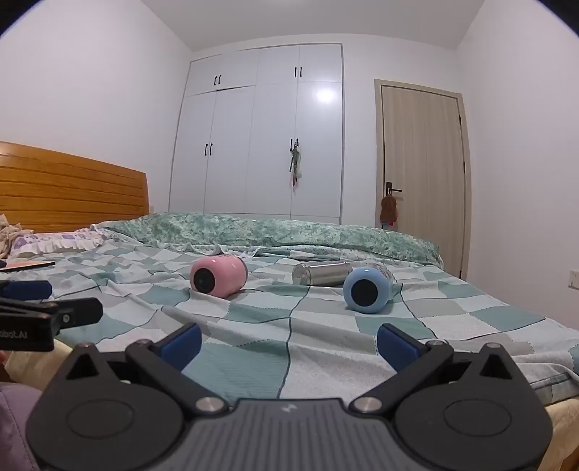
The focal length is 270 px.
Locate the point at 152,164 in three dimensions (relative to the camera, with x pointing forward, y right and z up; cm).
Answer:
(218.8, -131.8, 91.4)

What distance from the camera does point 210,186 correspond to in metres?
2.426

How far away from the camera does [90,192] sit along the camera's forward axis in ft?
4.686

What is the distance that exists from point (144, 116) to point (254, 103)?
41.75 inches

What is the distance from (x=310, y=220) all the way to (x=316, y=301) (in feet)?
6.082

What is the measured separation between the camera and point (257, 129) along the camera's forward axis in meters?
2.296

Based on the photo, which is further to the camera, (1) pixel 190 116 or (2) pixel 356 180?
(1) pixel 190 116

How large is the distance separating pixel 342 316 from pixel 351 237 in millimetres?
747

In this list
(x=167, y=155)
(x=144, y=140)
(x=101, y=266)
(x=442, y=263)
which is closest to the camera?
(x=101, y=266)

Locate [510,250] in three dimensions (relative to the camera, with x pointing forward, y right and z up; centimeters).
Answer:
(145.0, 156.1, 8.0)

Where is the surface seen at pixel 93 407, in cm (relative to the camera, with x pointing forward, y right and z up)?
(4.5, -4.8, -3.5)

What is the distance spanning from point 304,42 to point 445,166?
190.2 centimetres

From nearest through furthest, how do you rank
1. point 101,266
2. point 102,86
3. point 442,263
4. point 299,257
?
1. point 101,266
2. point 299,257
3. point 442,263
4. point 102,86

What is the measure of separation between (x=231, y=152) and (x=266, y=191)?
52.8 centimetres

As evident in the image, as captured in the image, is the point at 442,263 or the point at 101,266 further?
the point at 442,263

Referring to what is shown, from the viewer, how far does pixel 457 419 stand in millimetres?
45

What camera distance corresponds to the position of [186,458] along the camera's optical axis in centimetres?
3.9

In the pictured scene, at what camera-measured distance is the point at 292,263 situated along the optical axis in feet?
3.144

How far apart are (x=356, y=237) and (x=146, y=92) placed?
230.0 cm

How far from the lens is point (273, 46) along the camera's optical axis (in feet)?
7.143

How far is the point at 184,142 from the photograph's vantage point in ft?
8.013

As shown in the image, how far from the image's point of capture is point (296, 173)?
2276 mm

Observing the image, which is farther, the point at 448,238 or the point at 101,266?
the point at 448,238
